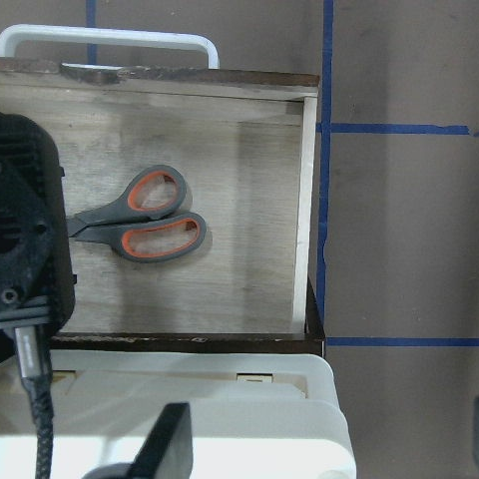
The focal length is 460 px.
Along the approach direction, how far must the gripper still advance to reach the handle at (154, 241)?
Around 0.230 metres forward.
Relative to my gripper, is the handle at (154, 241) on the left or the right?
Should be left.
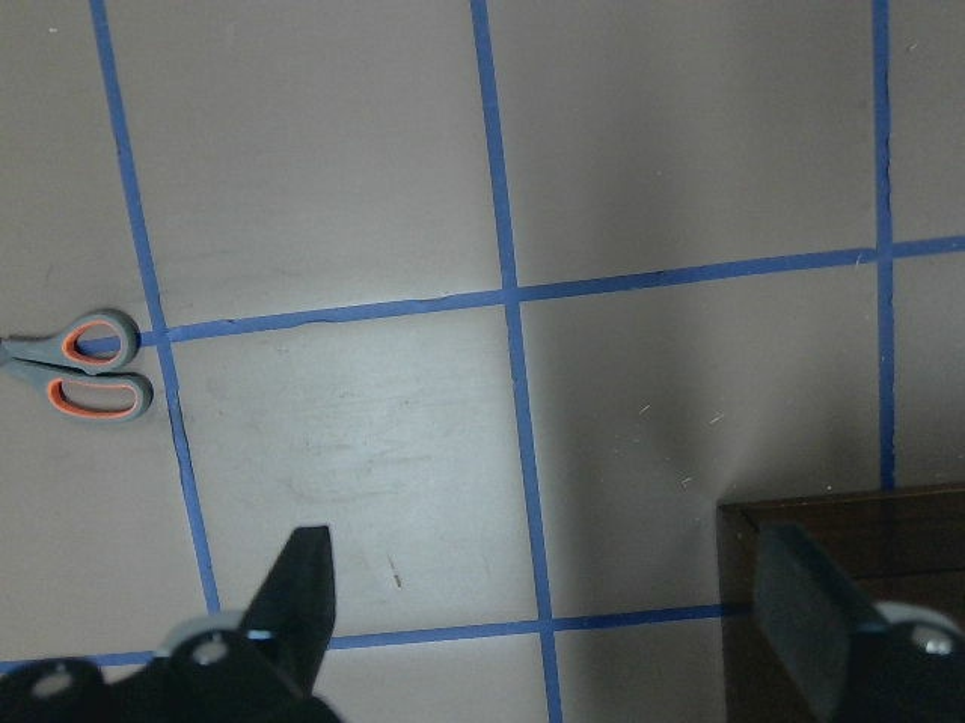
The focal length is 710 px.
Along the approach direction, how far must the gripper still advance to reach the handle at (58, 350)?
Around 0.305 metres forward.
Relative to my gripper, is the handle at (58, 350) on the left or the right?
Should be left.
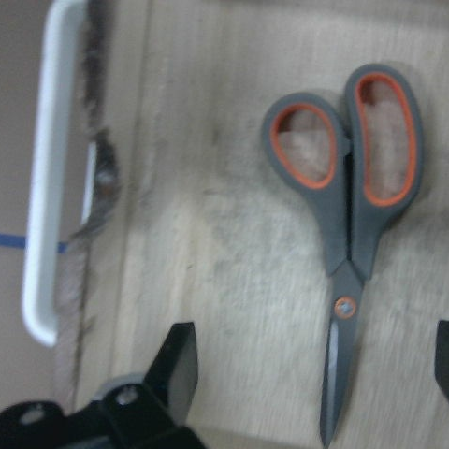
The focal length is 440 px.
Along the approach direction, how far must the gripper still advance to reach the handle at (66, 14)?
Around 0.055 metres forward.
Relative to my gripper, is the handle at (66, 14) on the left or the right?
Should be left.
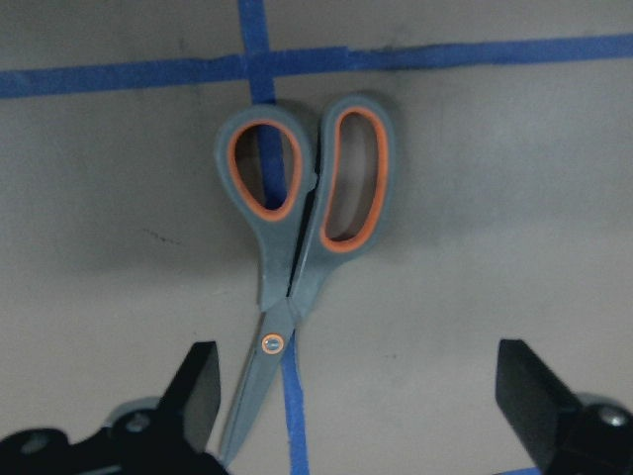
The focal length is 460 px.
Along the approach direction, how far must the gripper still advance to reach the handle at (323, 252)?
Around 0.055 metres forward.
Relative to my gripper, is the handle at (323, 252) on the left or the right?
Should be left.
